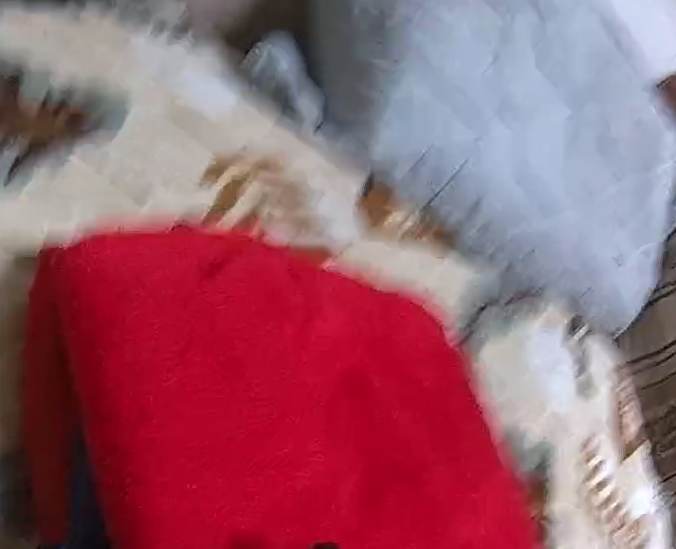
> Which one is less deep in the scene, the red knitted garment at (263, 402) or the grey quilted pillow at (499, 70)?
red knitted garment
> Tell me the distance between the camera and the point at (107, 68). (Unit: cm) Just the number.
31.3
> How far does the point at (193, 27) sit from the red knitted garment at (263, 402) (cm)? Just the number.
39.9
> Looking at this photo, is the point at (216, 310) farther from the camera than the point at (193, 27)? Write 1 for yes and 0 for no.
0
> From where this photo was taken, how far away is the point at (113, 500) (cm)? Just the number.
11.1
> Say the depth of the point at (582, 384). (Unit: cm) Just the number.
59.2
